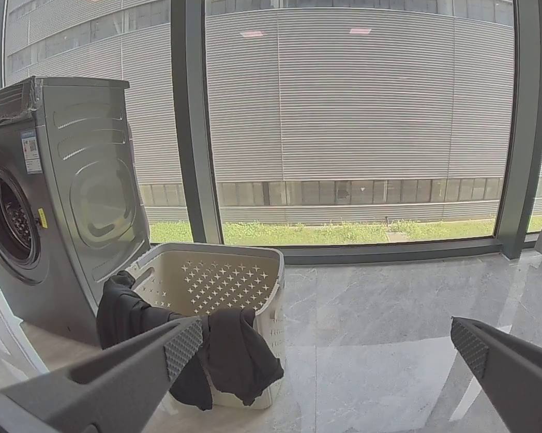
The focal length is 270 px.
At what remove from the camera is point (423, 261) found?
44.63 inches

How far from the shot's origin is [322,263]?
1.227 meters

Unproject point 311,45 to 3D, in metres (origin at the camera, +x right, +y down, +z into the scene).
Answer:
(0.142, -0.687, 0.939)

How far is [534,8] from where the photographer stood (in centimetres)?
56.5

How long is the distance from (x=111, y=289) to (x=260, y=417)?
46.3 centimetres

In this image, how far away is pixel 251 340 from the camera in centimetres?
45.7

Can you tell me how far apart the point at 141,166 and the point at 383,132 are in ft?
3.735

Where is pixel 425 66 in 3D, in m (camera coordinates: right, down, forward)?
(0.632, -0.625, 0.889)

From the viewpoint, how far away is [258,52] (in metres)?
0.986

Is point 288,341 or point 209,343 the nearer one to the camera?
point 209,343

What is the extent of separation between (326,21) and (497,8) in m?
0.814

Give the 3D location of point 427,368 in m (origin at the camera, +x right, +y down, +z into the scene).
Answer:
(0.425, 0.452, 0.637)

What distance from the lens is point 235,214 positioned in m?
1.289

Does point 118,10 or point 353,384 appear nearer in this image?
point 353,384

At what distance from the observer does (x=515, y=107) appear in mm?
850

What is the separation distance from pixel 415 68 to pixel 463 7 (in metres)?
0.386

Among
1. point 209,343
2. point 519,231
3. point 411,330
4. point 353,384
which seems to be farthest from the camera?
point 519,231

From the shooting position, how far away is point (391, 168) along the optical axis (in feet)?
3.568

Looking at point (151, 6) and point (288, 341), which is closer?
point (288, 341)

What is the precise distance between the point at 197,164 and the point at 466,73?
1.222 meters

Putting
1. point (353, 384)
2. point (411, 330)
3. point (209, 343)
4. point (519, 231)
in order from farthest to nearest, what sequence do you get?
point (519, 231)
point (411, 330)
point (353, 384)
point (209, 343)

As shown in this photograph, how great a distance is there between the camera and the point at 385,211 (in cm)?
116.9

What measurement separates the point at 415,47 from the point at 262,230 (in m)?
1.075
